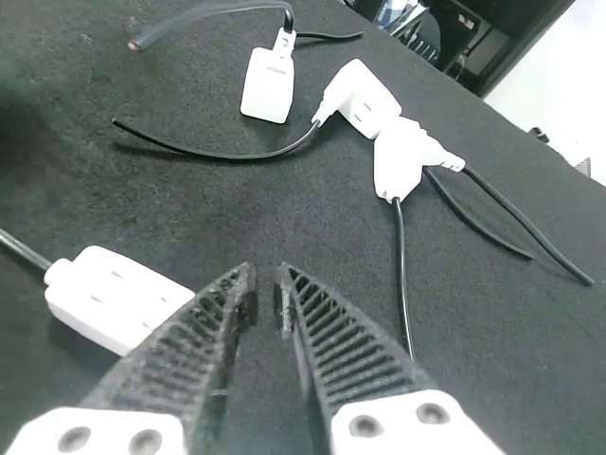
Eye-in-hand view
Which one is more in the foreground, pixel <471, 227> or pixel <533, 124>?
pixel <471, 227>

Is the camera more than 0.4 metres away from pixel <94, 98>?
No

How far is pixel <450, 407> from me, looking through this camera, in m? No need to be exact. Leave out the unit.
0.08

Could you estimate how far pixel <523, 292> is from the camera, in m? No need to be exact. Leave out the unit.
0.27

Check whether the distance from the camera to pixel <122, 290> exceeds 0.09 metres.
Yes

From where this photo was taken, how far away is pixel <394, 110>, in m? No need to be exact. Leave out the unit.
0.29

